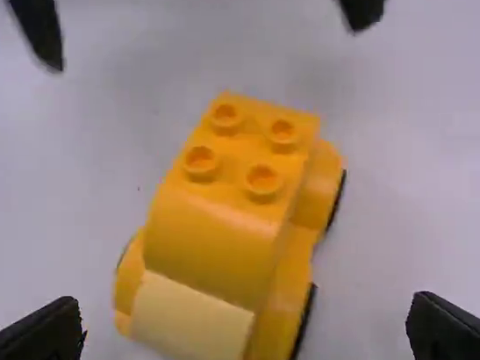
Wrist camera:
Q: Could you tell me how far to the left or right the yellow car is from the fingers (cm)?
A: 0.5 cm to the left
